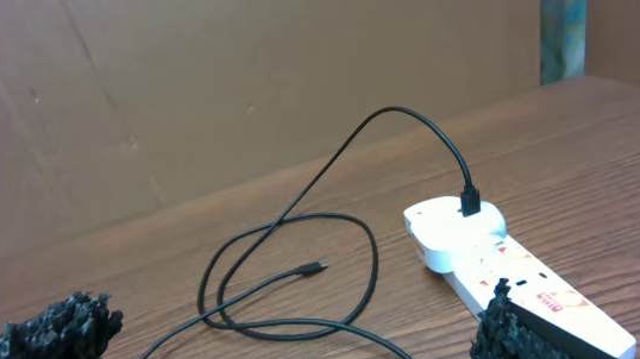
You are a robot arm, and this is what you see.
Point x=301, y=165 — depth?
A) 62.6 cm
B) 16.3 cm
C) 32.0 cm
A
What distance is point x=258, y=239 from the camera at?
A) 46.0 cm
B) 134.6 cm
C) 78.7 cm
A
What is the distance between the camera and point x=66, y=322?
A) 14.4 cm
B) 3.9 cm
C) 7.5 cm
C
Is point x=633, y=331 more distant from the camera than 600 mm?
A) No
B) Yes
A
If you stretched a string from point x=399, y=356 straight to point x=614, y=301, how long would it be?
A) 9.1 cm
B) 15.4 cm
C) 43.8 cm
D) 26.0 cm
B
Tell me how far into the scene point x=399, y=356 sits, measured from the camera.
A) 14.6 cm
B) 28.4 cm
B
